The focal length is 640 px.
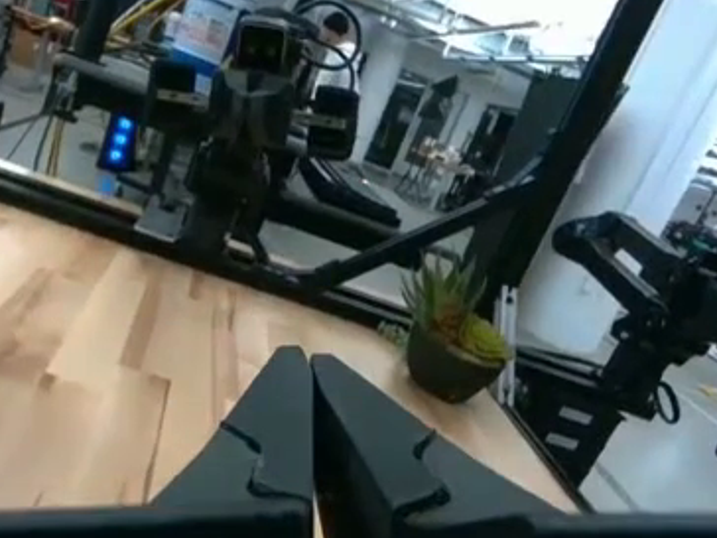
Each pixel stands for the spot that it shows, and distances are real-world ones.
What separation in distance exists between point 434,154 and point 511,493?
16.595ft

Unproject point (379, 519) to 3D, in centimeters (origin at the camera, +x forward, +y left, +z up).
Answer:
(6.7, -0.2, -2.6)

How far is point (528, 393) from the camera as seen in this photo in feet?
3.120

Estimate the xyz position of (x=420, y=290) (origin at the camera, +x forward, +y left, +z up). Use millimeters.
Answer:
(912, -81, -30)

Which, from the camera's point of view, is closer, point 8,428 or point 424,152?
point 8,428

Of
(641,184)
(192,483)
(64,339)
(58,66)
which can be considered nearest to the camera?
(192,483)

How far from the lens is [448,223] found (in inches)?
39.36

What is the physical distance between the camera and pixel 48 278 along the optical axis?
697 mm

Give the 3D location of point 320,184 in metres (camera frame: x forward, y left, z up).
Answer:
(1.307, 0.083, 0.173)

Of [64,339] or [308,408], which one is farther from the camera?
[64,339]

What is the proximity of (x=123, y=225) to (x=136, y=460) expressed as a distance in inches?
22.32

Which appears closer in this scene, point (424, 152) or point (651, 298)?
point (651, 298)

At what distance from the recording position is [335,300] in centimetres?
107.3

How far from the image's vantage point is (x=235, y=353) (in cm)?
73.4

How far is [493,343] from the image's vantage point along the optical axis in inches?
34.54

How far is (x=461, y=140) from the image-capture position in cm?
505.5

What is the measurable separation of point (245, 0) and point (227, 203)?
21.05 inches

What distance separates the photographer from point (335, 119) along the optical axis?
627 millimetres

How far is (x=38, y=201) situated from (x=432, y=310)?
0.613 m

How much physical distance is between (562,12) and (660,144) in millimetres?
1501

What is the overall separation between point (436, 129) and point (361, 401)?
5.128 meters

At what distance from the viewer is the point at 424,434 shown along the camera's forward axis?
0.251ft

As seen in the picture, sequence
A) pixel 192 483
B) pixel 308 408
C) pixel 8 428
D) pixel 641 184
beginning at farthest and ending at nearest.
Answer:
pixel 641 184
pixel 8 428
pixel 308 408
pixel 192 483
